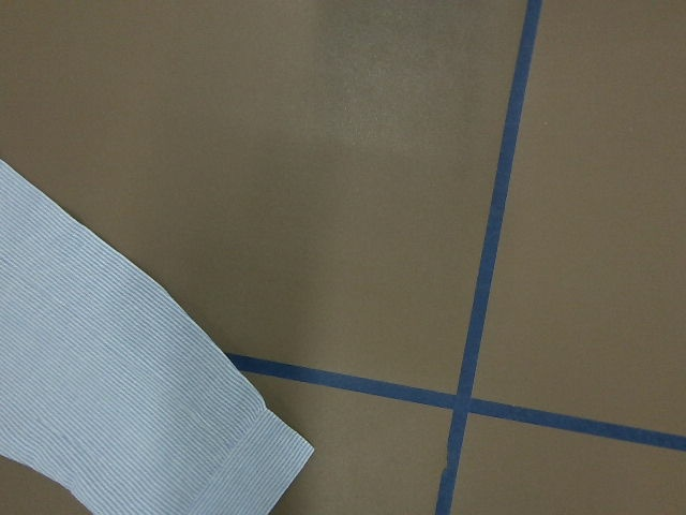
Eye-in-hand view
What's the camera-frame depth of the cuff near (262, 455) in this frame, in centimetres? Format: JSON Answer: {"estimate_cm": 33.0}
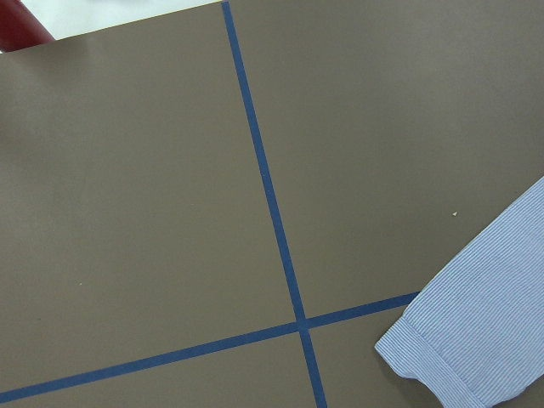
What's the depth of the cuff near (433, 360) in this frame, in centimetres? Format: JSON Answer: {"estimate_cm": 38.2}
